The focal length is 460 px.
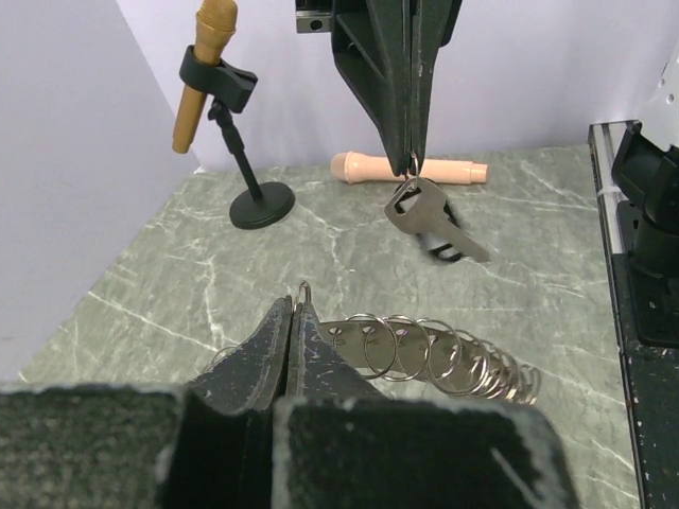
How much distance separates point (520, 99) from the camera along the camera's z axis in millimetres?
685

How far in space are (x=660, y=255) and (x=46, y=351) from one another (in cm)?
74.2

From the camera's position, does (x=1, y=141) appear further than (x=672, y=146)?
Yes

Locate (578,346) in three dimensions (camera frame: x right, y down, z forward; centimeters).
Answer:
(22.0, 8.5, 43.2)

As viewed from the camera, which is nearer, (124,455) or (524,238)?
(124,455)

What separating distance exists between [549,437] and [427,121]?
175mm

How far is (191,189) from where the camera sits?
0.861m

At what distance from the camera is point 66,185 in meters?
0.668

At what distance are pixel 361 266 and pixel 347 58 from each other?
0.381 meters

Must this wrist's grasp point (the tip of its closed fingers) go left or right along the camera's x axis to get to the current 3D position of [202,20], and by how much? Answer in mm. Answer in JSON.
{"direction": "left", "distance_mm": 150}

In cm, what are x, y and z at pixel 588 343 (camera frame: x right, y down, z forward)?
(22.9, 8.2, 43.2)

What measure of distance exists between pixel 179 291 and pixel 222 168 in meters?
0.354

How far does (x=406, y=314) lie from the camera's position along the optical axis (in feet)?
1.671

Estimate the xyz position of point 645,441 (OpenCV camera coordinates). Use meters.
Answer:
(0.234, 0.144, 0.360)

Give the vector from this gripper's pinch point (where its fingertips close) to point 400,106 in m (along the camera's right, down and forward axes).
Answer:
(0.039, -0.078, 0.039)

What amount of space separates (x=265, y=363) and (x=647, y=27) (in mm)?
701

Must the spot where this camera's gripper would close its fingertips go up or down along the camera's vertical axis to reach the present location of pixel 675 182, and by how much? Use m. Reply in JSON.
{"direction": "up", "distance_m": 0.074}

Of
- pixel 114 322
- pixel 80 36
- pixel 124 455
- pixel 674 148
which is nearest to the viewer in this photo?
pixel 124 455

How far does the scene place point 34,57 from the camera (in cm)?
61.3

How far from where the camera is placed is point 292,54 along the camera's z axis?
2.385 feet

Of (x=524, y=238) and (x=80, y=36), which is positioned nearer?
(x=524, y=238)

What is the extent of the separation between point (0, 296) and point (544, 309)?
0.666 meters

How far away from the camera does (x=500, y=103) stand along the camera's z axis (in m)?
0.696

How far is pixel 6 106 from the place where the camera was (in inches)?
22.88

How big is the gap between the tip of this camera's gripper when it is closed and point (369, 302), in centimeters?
39.4

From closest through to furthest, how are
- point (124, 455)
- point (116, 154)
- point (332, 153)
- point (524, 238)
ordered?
1. point (124, 455)
2. point (524, 238)
3. point (116, 154)
4. point (332, 153)

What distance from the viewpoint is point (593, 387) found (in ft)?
1.317
